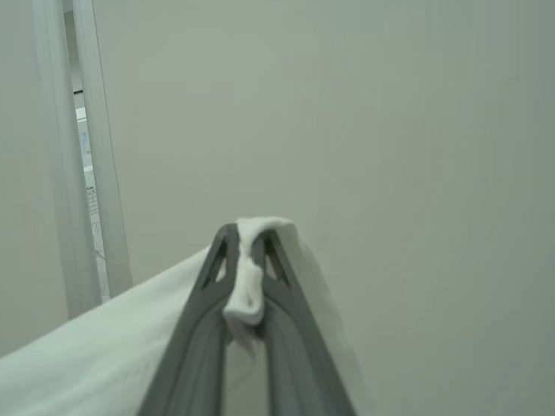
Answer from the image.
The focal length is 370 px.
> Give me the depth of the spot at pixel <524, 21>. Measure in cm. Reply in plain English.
Along the camera's viewing axis, the spot at pixel <524, 21> is 43 cm out.
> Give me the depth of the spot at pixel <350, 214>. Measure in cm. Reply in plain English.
Along the camera's viewing axis, the spot at pixel <350, 214> is 45 cm out.
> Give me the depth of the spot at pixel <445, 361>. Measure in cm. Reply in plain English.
Along the camera's viewing axis, the spot at pixel <445, 361> is 42 cm out.
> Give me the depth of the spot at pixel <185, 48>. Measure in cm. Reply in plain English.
Along the camera's viewing axis, the spot at pixel <185, 48> is 46 cm out.
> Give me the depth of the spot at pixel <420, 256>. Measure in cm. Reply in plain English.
Along the camera's viewing axis, the spot at pixel <420, 256> is 44 cm out.
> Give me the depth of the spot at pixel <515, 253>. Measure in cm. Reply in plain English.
Along the camera's viewing axis, the spot at pixel <515, 253> is 44 cm out.
